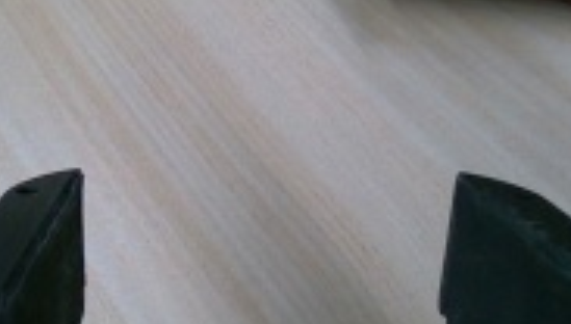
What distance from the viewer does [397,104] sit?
6.78 inches

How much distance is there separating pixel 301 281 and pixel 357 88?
1.99 inches

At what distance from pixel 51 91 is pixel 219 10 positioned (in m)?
0.051

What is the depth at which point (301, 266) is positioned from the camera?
0.531ft

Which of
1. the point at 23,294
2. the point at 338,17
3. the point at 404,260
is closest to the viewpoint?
the point at 23,294

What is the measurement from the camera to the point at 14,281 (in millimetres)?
68

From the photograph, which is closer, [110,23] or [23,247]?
[23,247]

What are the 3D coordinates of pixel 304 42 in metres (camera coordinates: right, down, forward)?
(0.004, -0.031, 0.179)

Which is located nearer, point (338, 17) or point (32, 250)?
point (32, 250)

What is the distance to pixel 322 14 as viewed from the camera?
18.1 centimetres

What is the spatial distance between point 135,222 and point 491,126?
89 mm

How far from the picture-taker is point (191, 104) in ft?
0.577

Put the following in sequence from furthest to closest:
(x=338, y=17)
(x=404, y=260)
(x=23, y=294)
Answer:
1. (x=338, y=17)
2. (x=404, y=260)
3. (x=23, y=294)

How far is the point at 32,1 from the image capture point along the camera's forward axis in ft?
0.623

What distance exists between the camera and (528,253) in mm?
84

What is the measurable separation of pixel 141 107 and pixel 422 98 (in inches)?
2.81

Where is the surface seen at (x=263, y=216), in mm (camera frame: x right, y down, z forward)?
(-6, 13, 166)

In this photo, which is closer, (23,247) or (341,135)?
(23,247)

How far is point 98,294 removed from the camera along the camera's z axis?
163 mm

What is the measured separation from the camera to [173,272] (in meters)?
0.163

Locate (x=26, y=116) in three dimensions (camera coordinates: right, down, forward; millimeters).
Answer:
(-71, -12, 179)

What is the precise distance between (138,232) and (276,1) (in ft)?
0.235

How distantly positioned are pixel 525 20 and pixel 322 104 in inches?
2.12
